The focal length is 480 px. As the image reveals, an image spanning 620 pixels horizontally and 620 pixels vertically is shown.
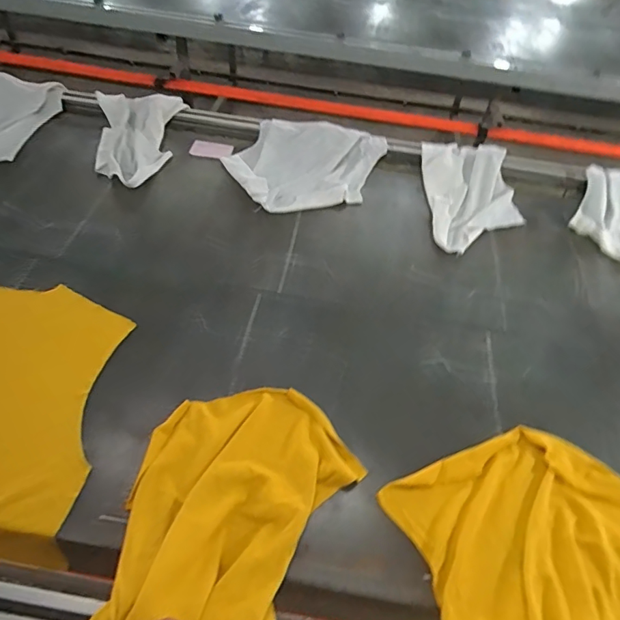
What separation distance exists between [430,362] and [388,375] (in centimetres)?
9.8

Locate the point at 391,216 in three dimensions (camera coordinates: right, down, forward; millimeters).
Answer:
(208, -237, 1213)

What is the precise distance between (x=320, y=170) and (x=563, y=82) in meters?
1.290

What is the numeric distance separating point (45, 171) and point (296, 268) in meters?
0.728

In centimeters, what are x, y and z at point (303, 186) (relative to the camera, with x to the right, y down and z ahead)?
(-1.7, -32.0, 123.1)

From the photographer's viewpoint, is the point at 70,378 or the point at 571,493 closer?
the point at 571,493

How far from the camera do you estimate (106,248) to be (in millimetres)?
1046

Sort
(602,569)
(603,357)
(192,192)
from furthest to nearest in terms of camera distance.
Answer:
(192,192) > (603,357) > (602,569)

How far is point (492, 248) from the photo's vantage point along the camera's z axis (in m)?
1.161

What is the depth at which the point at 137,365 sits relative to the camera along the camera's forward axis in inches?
35.90

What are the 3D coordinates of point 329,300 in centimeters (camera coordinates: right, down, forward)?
(4.2, -2.0, 102.6)

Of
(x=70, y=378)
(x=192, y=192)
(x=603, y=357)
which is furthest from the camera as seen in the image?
(x=192, y=192)

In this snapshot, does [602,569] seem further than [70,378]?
No

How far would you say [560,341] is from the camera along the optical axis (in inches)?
39.53

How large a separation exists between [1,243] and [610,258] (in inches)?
57.08

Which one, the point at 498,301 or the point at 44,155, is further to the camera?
the point at 44,155

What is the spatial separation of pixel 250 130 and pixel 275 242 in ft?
1.433

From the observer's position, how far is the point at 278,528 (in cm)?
71.0

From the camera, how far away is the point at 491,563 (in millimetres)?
714

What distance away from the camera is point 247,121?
4.574ft

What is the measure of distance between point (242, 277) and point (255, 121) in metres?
0.579

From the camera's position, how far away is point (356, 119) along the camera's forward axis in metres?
2.332

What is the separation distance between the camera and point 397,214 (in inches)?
48.12
